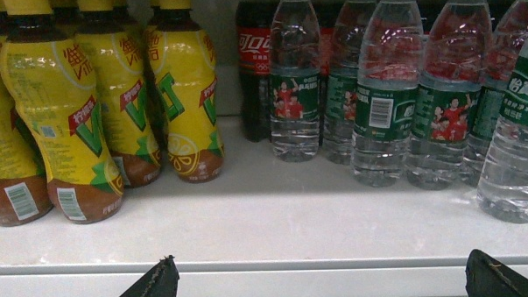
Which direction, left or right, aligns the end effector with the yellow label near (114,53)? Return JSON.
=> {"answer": "left"}
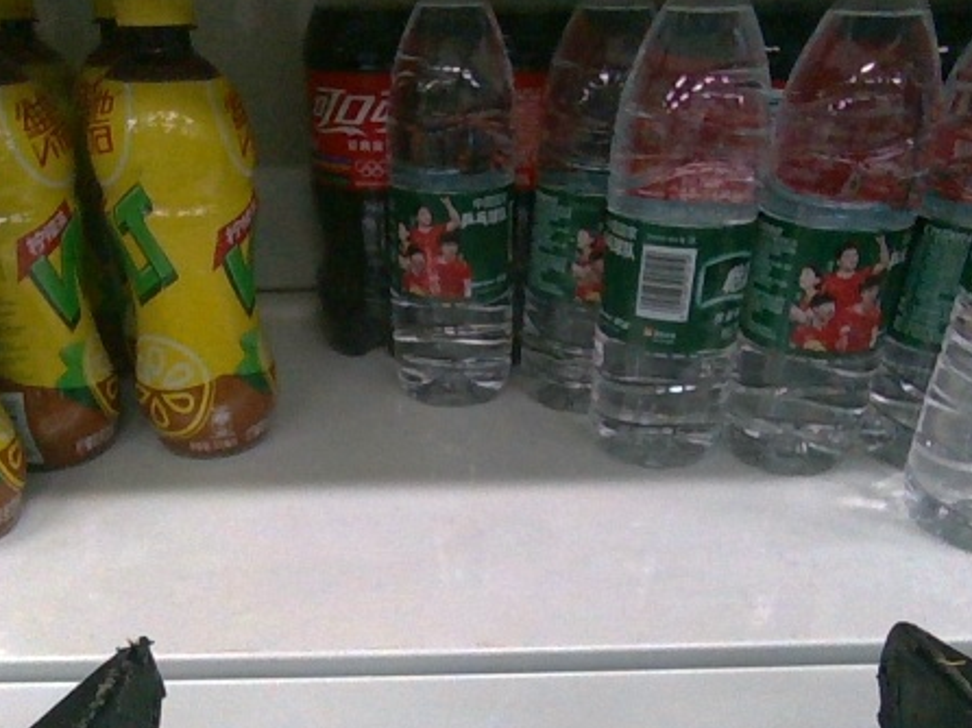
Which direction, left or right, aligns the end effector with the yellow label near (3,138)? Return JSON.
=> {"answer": "left"}
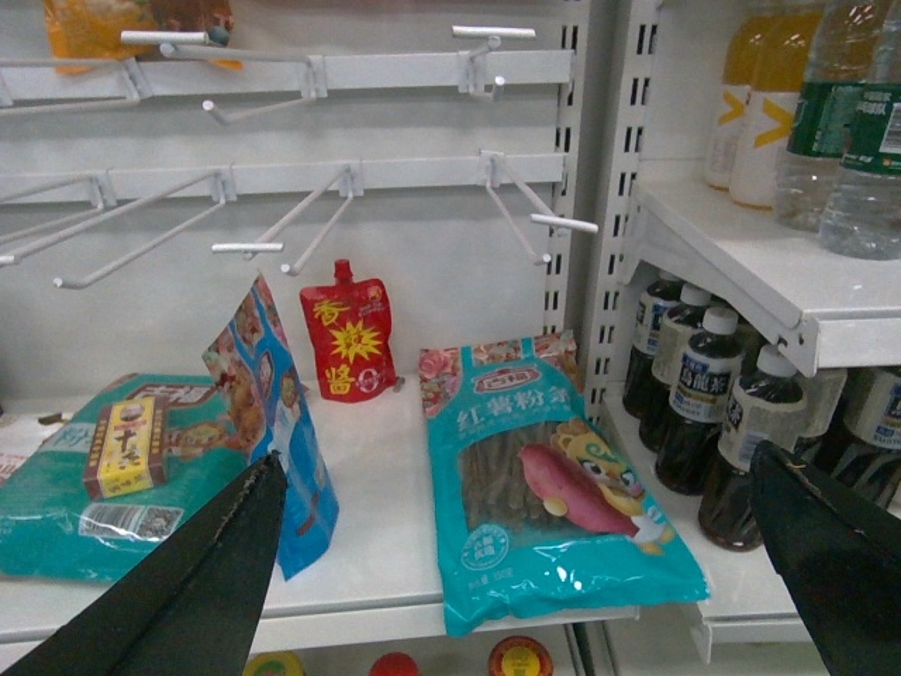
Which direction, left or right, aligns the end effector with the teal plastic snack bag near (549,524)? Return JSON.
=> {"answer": "right"}
